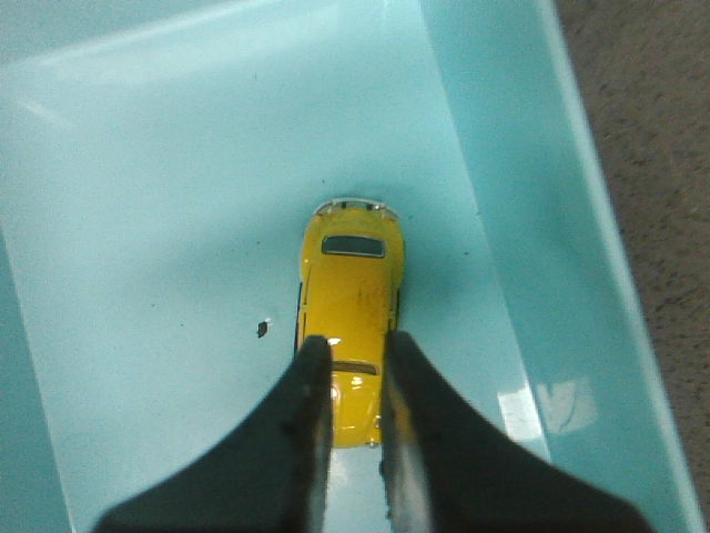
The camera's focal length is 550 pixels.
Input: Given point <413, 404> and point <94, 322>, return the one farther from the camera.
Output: Point <94, 322> is deeper.
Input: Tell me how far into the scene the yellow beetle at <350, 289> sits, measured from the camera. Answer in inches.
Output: Roughly 8.7 inches from the viewpoint.
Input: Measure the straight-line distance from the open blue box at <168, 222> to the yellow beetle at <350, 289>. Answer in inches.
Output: It's about 4.0 inches.
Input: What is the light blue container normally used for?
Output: holding or storing things
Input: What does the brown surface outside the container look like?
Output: speckled and mottled
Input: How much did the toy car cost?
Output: The photo can't tell what the toy car cost.
